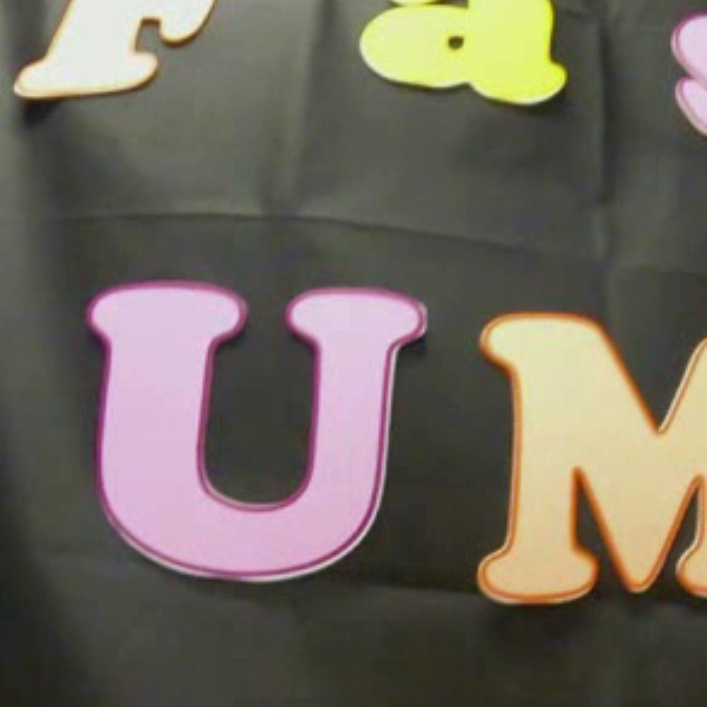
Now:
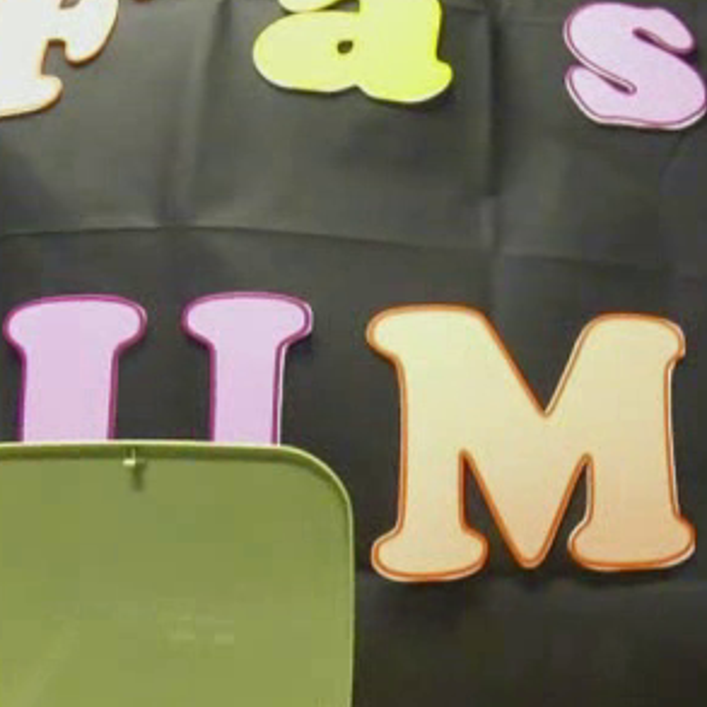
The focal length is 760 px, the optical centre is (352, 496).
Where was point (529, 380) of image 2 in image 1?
[644, 395]
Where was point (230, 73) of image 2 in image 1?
[338, 63]
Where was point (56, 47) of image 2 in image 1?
[151, 25]
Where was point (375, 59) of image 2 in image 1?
[486, 57]
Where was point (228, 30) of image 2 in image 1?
[334, 18]
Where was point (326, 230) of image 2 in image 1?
[440, 229]
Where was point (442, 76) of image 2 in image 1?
[556, 79]
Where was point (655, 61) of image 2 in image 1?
out of view
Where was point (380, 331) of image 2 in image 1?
[494, 337]
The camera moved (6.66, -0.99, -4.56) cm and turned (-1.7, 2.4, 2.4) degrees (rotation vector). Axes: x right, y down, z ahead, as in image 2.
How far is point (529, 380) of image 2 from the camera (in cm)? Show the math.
Same point in image 1: (644, 395)
Lens distortion: too large to triangulate
Estimated depth ~ 71.8 cm
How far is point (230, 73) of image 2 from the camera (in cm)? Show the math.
Same point in image 1: (338, 63)
Lens distortion: too large to triangulate
Estimated depth ~ 69.1 cm
